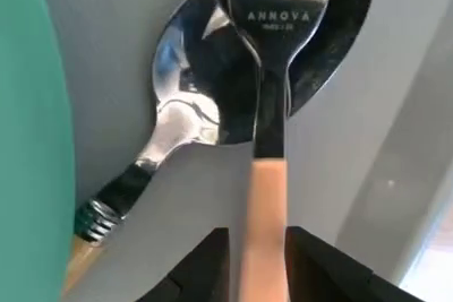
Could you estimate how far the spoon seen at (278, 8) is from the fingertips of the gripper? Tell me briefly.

About 6.5cm straight-line.

